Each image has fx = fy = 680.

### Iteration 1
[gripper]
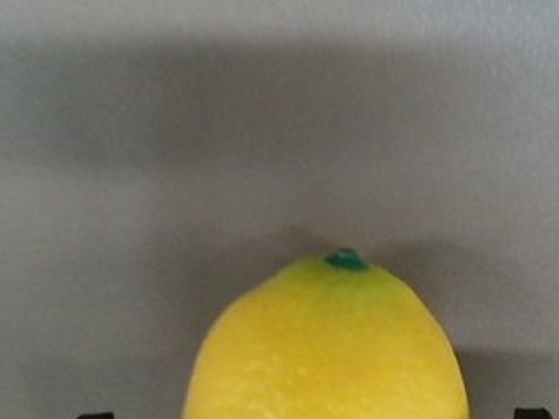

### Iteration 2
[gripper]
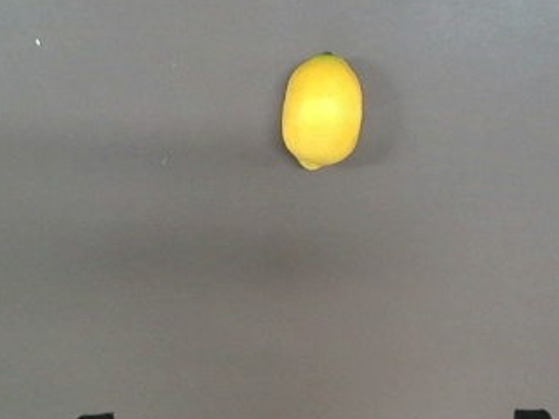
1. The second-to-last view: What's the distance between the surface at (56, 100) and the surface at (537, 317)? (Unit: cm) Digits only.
12.9
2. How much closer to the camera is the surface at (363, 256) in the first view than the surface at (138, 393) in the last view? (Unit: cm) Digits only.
48.4
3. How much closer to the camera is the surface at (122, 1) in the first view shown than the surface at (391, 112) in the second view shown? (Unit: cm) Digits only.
38.8
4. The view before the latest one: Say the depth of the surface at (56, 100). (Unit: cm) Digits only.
16.9
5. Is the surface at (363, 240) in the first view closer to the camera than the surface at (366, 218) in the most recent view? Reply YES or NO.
YES
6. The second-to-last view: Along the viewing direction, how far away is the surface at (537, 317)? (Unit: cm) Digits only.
16.3
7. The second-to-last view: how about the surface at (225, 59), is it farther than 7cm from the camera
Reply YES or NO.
YES
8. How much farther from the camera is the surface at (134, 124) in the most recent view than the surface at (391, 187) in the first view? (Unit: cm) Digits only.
42.8
